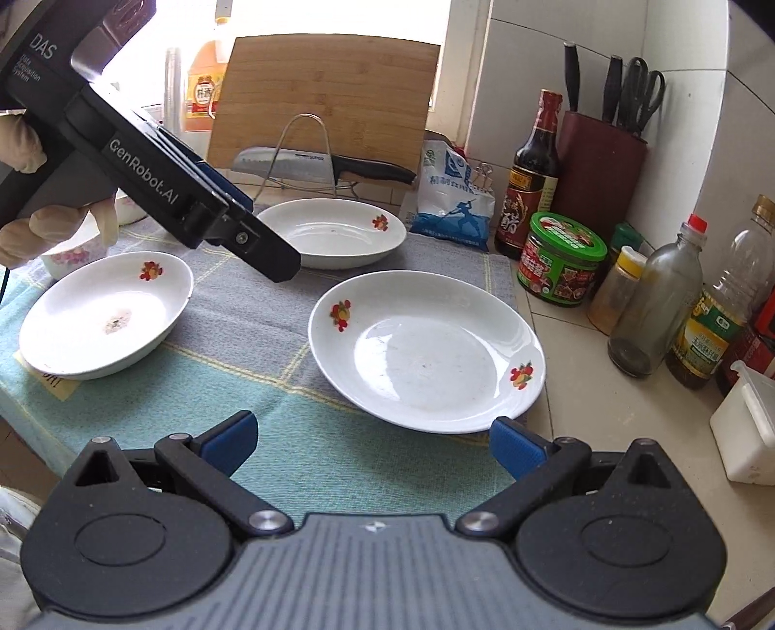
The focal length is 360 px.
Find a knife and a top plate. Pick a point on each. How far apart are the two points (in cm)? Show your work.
Knife: at (294, 165), depth ≈ 50.5 cm
Top plate: at (429, 353), depth ≈ 28.8 cm
Gap across the image ≈ 31.9 cm
Depth gap = 50.5 - 28.8 = 21.7 cm
Distance = √(gap across the image² + depth gap²) = √(31.9² + 21.7²) = 38.6 cm
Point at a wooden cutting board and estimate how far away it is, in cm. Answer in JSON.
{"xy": [369, 88], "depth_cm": 45.9}
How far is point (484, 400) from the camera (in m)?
0.250
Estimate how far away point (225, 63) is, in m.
0.500
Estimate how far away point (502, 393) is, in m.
0.251
